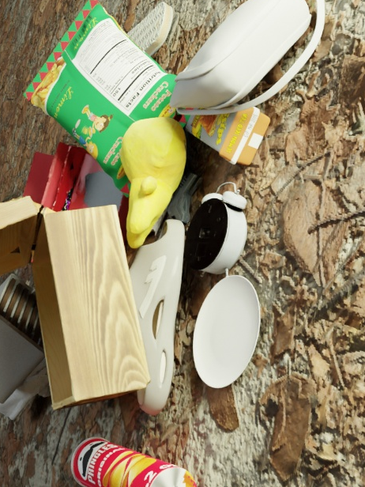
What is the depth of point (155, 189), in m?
0.97
